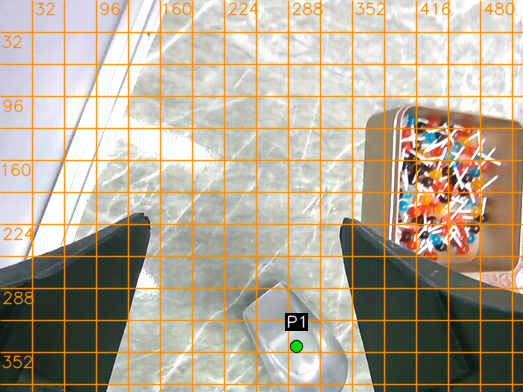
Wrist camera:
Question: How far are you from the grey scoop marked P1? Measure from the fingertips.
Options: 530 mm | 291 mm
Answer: 291 mm

